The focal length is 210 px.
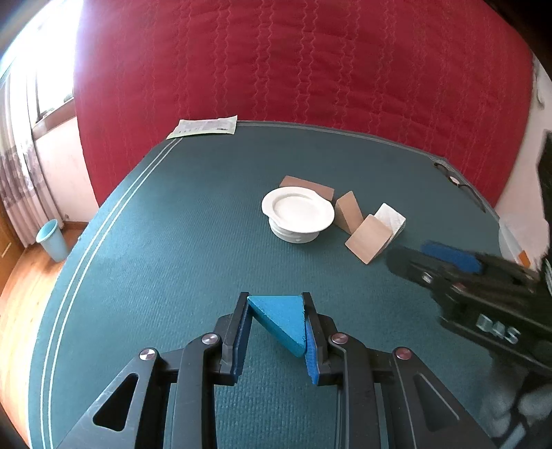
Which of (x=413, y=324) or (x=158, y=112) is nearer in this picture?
(x=413, y=324)

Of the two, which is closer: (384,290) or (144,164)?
(384,290)

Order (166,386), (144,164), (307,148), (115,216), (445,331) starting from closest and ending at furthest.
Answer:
1. (166,386)
2. (445,331)
3. (115,216)
4. (144,164)
5. (307,148)

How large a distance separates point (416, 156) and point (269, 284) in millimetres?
512

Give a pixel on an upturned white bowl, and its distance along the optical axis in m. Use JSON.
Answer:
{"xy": [298, 212], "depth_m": 0.190}

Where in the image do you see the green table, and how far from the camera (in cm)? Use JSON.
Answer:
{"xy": [155, 241], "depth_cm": 17.9}

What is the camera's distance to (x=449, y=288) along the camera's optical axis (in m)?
0.080

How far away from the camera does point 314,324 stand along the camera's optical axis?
0.088 meters

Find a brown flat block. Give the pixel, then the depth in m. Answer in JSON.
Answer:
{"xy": [321, 190], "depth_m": 0.228}

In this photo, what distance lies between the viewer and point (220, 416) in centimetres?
9.1

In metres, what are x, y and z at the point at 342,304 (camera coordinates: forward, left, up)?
(0.152, -0.048, -0.046)

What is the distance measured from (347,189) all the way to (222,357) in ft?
0.831

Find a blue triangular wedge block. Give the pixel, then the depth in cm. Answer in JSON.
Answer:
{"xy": [281, 319], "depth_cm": 9.4}

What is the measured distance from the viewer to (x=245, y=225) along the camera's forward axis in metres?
0.203

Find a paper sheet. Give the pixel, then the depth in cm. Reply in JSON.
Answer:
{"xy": [205, 127], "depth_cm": 38.1}

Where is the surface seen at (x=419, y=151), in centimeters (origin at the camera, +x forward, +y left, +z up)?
(46.6, -40.0, 26.1)

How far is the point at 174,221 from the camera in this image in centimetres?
20.0

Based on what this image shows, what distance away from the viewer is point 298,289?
0.159 m

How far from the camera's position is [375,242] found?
0.584 ft

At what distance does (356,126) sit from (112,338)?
610mm

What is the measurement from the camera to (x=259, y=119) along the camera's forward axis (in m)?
0.459

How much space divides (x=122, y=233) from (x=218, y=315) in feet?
0.472

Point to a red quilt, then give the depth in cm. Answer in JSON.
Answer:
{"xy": [293, 69], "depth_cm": 37.3}
